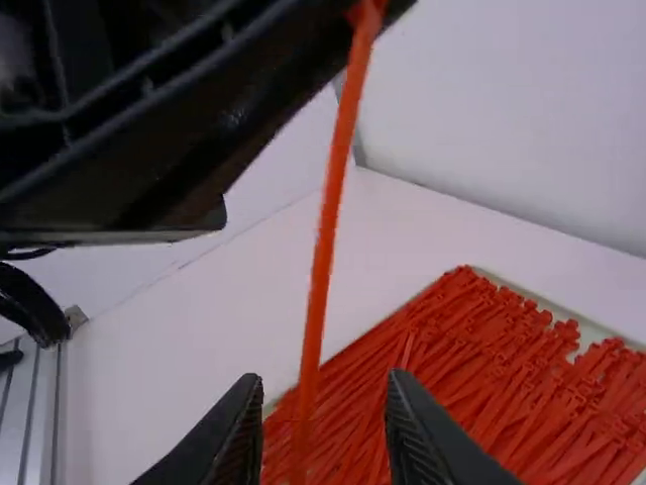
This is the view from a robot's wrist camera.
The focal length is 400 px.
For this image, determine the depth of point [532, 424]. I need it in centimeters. The depth is 32.6cm.
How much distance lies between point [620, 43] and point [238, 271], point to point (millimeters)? Best guess: 580mm.
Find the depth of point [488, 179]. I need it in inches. 24.3in.
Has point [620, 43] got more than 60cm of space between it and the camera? No.
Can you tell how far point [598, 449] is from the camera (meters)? 0.296m from the camera.
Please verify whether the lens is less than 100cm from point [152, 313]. Yes.
